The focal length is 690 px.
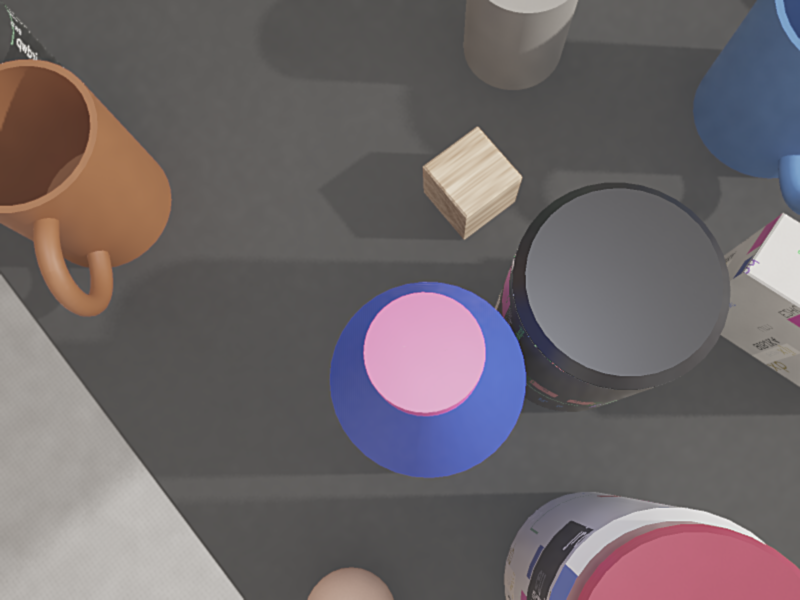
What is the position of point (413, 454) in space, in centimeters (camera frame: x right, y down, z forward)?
(0.4, 4.6, 20.5)

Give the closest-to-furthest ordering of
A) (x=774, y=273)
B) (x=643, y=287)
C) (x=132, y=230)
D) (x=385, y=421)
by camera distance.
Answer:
1. (x=385, y=421)
2. (x=643, y=287)
3. (x=774, y=273)
4. (x=132, y=230)

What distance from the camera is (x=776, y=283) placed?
0.27 meters

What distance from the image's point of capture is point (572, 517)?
25.0cm

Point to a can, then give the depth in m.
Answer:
[613, 295], 0.234 m

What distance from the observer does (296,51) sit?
38.6 cm

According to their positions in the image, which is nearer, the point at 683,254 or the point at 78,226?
the point at 683,254

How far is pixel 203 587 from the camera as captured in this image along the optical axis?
114.5 cm

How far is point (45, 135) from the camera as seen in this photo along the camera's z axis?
347 millimetres

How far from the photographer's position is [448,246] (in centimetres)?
35.6

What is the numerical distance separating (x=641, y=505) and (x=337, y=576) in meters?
0.14

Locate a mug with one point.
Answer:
[93, 199]

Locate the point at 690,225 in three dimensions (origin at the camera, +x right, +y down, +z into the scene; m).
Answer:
(0.100, -0.026, 0.238)

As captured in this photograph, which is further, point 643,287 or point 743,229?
point 743,229

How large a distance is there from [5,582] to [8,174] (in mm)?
1091

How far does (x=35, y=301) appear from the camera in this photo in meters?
0.36

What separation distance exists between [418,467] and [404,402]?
0.05 m

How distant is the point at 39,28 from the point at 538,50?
0.929 ft

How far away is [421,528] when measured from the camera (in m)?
0.33
